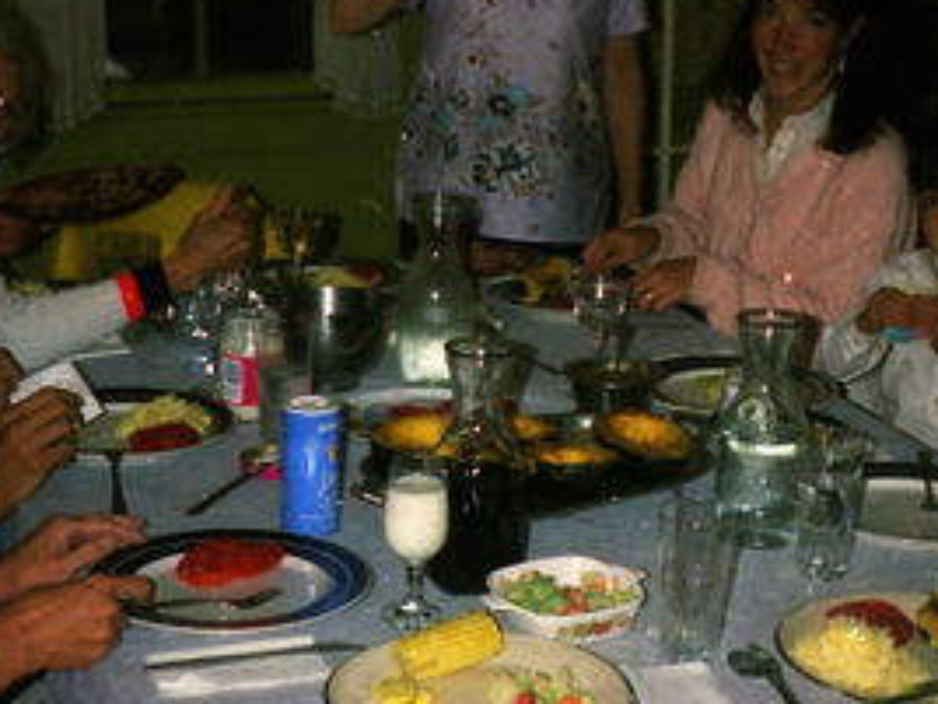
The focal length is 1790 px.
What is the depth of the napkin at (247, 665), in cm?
172.3
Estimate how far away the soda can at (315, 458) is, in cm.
205.3
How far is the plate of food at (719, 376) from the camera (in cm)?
265.8
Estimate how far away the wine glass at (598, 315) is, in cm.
267.6
